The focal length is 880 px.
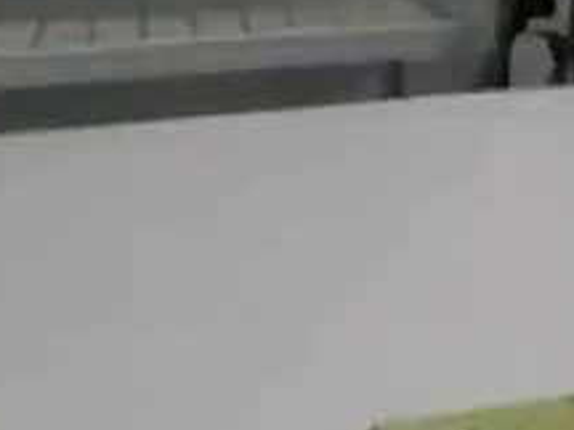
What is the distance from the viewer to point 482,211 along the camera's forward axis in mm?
444

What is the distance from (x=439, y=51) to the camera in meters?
1.04

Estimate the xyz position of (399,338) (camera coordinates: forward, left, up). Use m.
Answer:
(0.344, -0.045, -0.049)

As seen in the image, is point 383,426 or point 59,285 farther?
point 59,285

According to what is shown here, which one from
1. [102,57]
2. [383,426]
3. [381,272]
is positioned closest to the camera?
[383,426]

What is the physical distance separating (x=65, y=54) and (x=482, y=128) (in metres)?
0.58

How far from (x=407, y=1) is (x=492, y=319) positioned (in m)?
0.89

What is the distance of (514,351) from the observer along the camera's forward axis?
32.8 cm

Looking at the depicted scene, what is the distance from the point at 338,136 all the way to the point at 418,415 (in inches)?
10.80

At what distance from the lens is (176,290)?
0.39m

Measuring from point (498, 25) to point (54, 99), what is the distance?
0.69 m

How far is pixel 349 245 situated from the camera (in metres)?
0.42

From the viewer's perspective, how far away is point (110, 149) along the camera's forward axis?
0.54 meters

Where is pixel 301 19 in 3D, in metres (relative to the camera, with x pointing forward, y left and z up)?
(1.092, -0.022, 0.237)

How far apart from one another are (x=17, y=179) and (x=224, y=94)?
2.939 ft

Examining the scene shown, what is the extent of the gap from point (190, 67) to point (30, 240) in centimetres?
59.8

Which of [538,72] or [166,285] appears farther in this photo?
[538,72]

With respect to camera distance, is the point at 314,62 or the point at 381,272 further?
the point at 314,62

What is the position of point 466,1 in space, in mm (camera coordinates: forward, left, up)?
(1018, -212, 251)

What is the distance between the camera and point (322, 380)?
12.66 inches

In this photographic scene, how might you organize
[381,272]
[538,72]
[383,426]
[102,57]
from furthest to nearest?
[538,72], [102,57], [381,272], [383,426]

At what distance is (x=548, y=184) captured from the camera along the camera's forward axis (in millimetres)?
471

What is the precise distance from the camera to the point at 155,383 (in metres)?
0.33
